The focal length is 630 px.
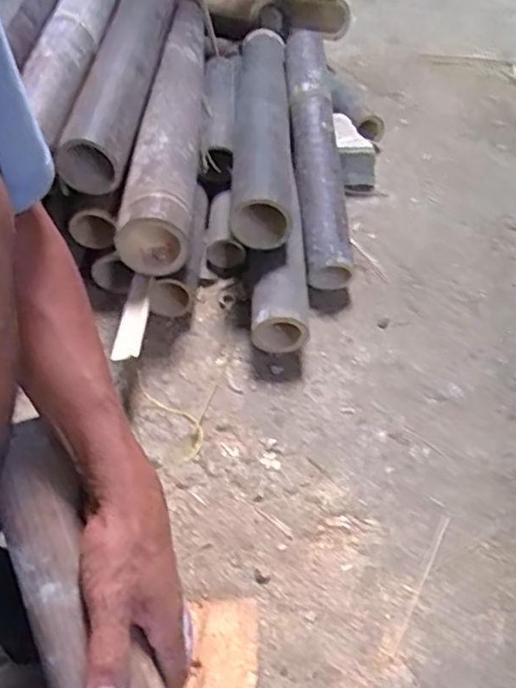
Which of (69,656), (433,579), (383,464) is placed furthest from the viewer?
(383,464)

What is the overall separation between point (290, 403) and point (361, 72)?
0.809m

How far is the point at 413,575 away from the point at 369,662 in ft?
0.301

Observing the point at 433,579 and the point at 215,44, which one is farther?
the point at 215,44

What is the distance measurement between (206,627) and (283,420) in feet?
0.802

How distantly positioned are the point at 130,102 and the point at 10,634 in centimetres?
57.3

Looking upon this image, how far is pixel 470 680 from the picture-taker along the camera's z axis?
534 millimetres

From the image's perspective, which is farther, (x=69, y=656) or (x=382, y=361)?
(x=382, y=361)

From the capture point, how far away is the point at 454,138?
1073mm

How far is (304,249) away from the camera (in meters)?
0.797

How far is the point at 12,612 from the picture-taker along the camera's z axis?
19.89 inches

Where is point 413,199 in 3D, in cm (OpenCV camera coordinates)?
(23.6, -21.9, 95.0)

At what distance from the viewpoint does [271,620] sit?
56.1 centimetres

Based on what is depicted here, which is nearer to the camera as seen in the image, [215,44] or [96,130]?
[96,130]

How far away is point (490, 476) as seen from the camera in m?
0.675

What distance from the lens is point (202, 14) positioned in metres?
1.029

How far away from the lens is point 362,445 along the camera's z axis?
68.2 cm

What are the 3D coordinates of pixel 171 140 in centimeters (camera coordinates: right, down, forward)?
(-10.5, -24.5, 75.9)

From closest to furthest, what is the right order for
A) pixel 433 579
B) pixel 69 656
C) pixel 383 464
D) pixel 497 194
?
pixel 69 656
pixel 433 579
pixel 383 464
pixel 497 194

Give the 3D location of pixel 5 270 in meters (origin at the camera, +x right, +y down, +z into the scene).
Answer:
(-0.112, -0.033, 0.280)

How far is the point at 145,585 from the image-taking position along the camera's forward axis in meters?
0.395

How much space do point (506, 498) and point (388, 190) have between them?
1.663ft

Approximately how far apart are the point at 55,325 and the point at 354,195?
25.64 inches
